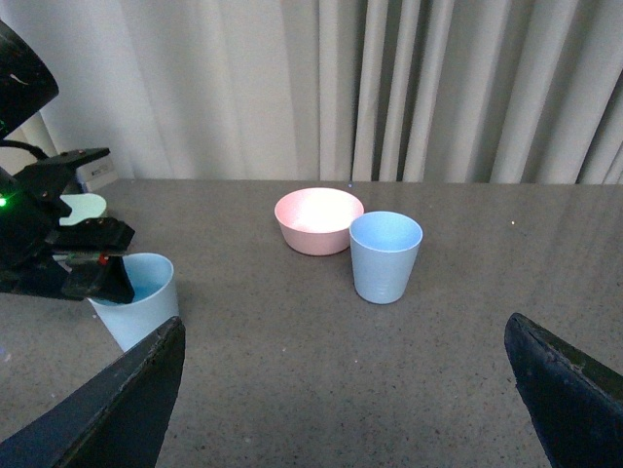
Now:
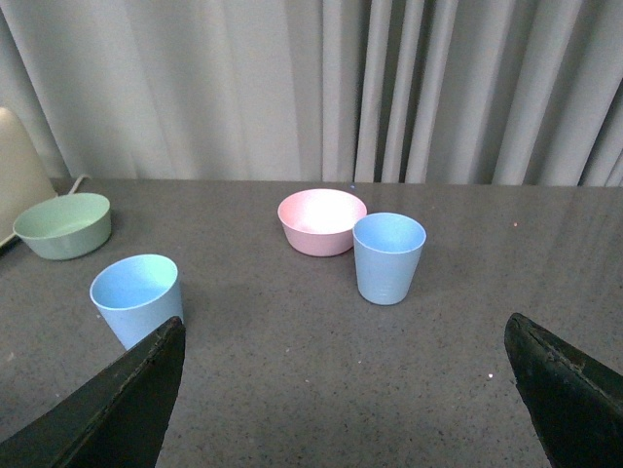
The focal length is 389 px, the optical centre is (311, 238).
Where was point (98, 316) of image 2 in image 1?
[94, 316]
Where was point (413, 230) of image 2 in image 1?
[410, 229]
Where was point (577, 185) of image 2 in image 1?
[575, 183]
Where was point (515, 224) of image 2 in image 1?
[512, 222]
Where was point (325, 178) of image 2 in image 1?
[323, 177]
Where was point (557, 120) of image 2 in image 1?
[554, 118]
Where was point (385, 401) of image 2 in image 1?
[382, 400]
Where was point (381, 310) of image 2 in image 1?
[378, 309]
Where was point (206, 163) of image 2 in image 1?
[204, 162]
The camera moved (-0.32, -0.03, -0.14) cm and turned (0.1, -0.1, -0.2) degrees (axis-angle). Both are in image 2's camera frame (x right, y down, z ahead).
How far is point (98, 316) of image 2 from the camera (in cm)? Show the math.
Same point in image 1: (94, 316)
Lens distortion: small
With the camera's turn undone = (94, 316) rotated by (-0.1, 0.1, 0.2) degrees = (95, 316)
Shift in x = 95 - 98 = -3 px, too small to triangulate
Depth by eye ≈ 42.3 cm
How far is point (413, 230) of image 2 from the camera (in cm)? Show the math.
Same point in image 1: (410, 229)
Lens distortion: small
With the camera's turn undone = (410, 229) rotated by (-0.1, 0.1, 0.2) degrees = (411, 230)
Shift in x = 411 - 413 = -2 px, too small to triangulate
Depth by eye ≈ 42.5 cm
